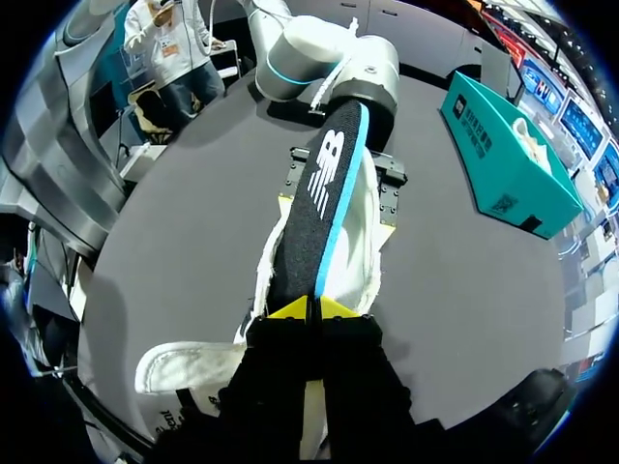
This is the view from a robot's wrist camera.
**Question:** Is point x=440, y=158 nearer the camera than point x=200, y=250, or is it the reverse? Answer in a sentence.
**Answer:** It's point x=200, y=250.

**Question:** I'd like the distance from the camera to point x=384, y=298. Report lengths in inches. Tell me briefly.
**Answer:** Estimated at 8.0 inches.

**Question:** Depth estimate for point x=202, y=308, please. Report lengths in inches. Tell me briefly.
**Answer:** Approximately 7.6 inches.

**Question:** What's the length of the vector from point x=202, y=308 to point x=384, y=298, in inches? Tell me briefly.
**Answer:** Straight line: 8.0 inches.

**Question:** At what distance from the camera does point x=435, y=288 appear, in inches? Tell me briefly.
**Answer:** 8.2 inches, roughly.

